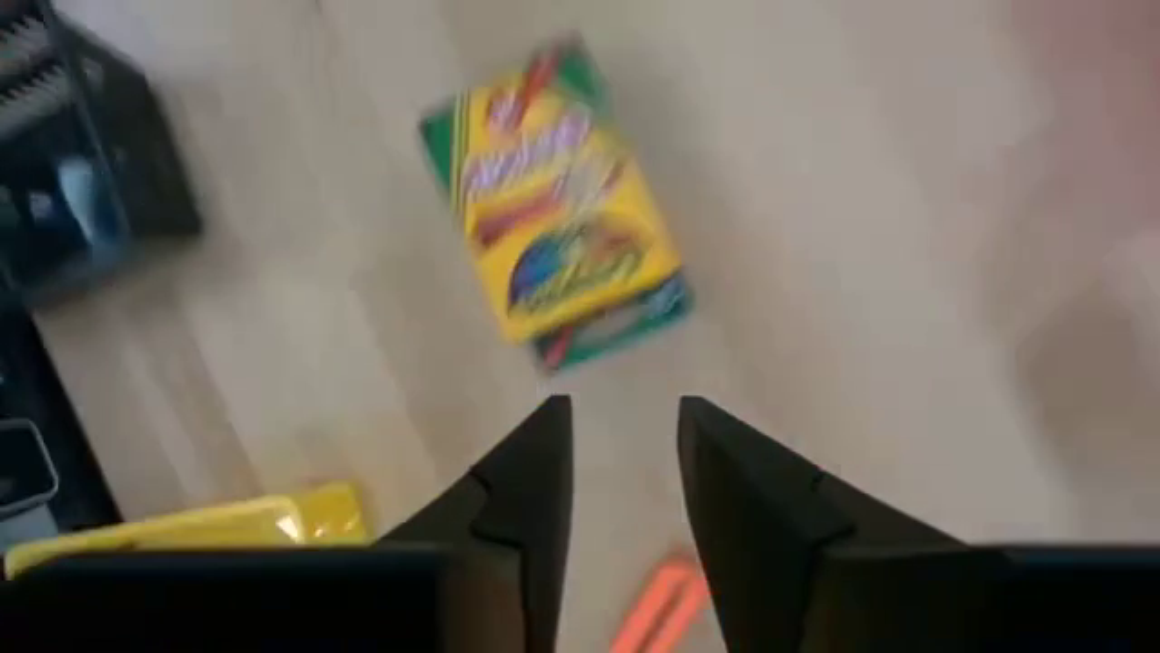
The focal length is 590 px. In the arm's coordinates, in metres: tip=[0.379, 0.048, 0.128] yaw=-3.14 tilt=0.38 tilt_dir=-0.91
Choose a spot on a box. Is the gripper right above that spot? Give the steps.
Box: pixel (570, 243)
Where the gripper would land: (682, 349)
Error right in the image: about -0.040 m
Error up in the image: about 0.041 m
Image right, in the arm's axes = (cos(yaw), sin(yaw)) = (cos(-3.14), sin(-3.14)) = (-1.000, -0.002)
Image up, in the arm's axes = (-sin(yaw), cos(yaw)) = (0.002, -1.000)
Move = error right * image right + error up * image up = -0.040 * (-1.000, -0.002) + 0.041 * (0.002, -1.000) = (0.040, -0.041) m
New position = tip + move = (0.379, 0.048) + (0.040, -0.041) = (0.419, 0.007) m
Distance to move = sqrt(0.040^2 + (-0.041)^2) = 0.057 m
Lined up (within 0.02 m)? 0.057 >= 0.02, so no
